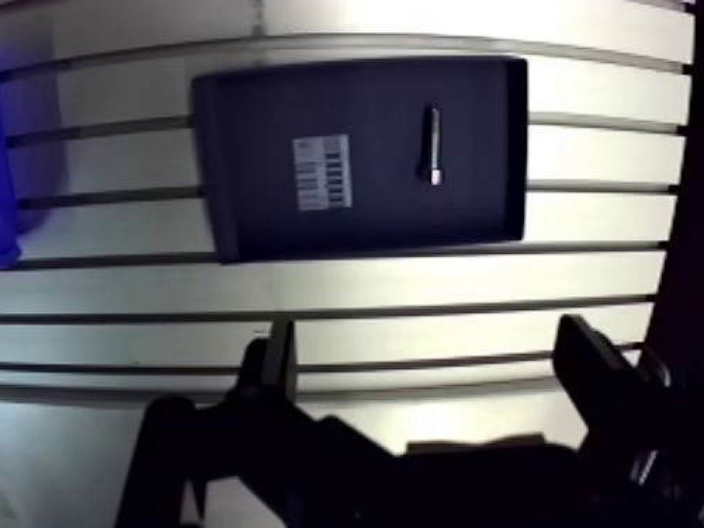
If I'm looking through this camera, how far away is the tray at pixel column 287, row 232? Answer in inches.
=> The tray at pixel column 287, row 232 sits about 14.6 inches away.
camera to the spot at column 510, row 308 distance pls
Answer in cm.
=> I'd estimate 42.4 centimetres.
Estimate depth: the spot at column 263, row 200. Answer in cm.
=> Somewhere near 36.0 centimetres.
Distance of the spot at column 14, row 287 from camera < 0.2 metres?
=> No.
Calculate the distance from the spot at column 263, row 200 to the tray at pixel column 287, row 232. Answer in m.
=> Roughly 0.028 metres in a straight line.
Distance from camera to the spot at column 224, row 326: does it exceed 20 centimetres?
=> Yes.
